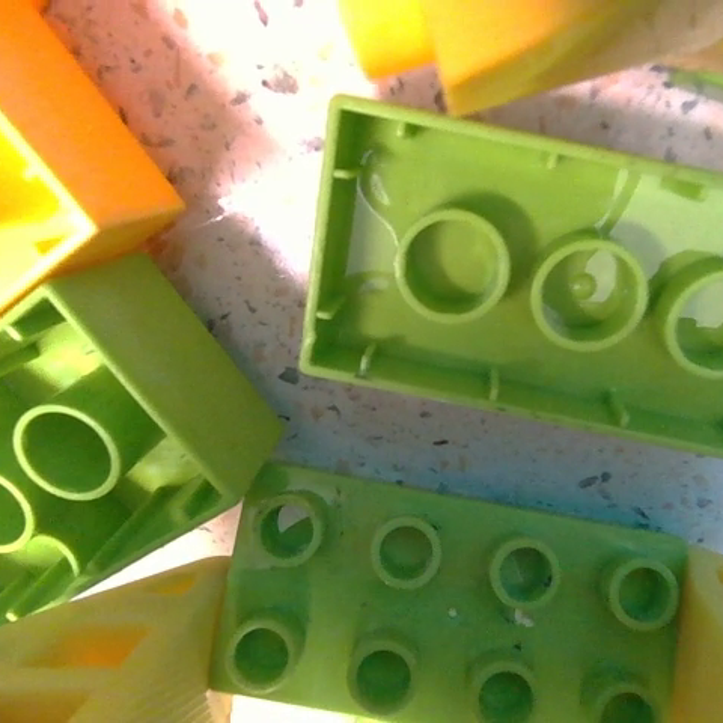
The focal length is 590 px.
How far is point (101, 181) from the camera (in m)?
0.06
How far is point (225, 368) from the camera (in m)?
0.08
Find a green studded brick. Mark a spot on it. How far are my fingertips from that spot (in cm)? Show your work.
Where the fingertips would meet: at (446, 586), depth ~ 9.3 cm
Green studded brick: at (451, 624), depth ~ 8.3 cm
Forward = object depth - fingertip depth = 8.3 - 9.3 = -1.0 cm
Right of the fingertips ~ 0.1 cm
Down from the fingertips ~ 0.2 cm
Total distance = sqrt(forward**2 + right**2 + down**2) = sqrt((-1.0)**2 + 0.1**2 + 0.2**2) = 1.0 cm
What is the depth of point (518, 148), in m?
0.07
